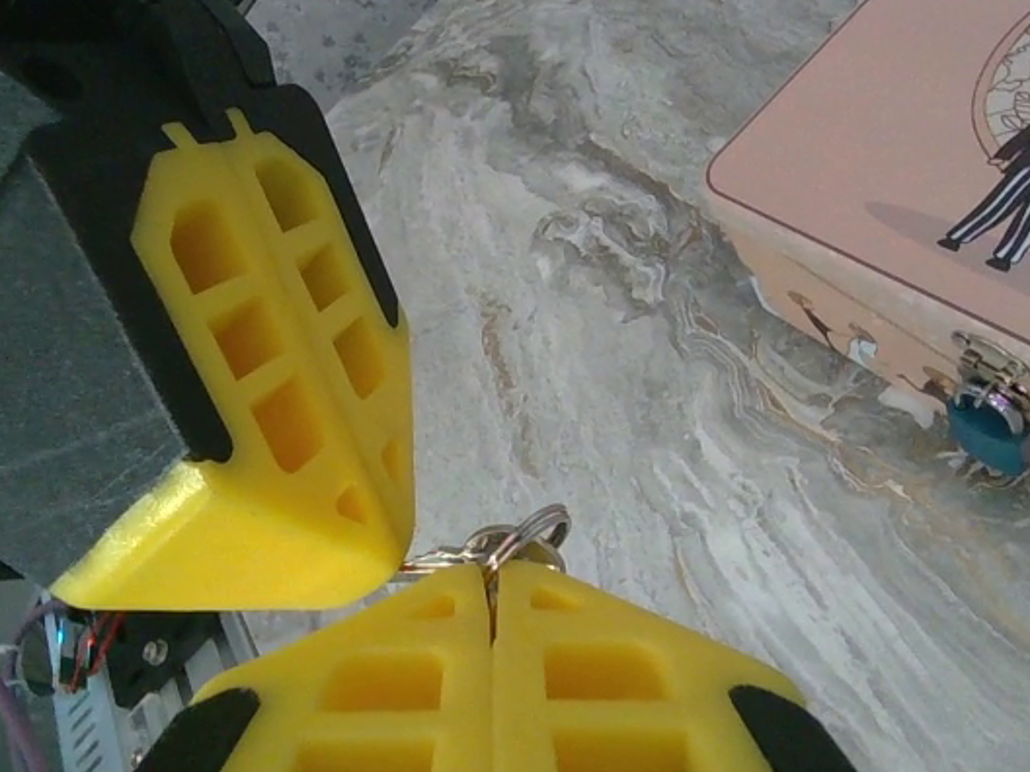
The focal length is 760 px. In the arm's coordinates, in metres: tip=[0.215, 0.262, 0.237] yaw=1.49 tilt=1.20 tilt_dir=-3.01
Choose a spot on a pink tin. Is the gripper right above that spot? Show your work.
Pink tin: at (904, 199)
Spot straight below the gripper: below the image
Offset right in the image ≈ 0.084 m
Offset up in the image ≈ 0.153 m
Image right, in the arm's axes = (cos(yaw), sin(yaw)) = (cos(1.49), sin(1.49)) = (0.081, 0.997)
Image up, in the arm's axes = (-sin(yaw), cos(yaw)) = (-0.997, 0.081)
Move = offset right · image right + offset up · image up = 0.084 · (0.081, 0.997) + 0.153 · (-0.997, 0.081) = (-0.146, 0.096) m
Target = tip + move = (0.215, 0.262) + (-0.146, 0.096) = (0.069, 0.358) m
Length of the move = √((-0.146)² + 0.096²) = 0.175 m
Lined up (within 0.02 m)? 0.175 ≥ 0.02, so no
